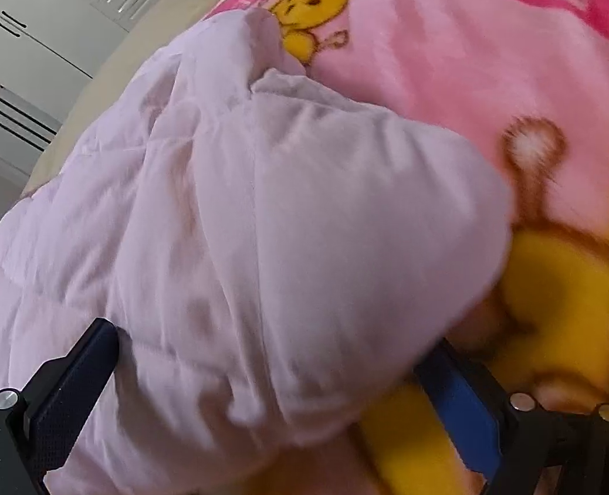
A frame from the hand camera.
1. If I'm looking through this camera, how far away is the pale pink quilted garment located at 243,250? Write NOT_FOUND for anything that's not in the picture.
3.4 inches.
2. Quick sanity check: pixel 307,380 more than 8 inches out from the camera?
No.
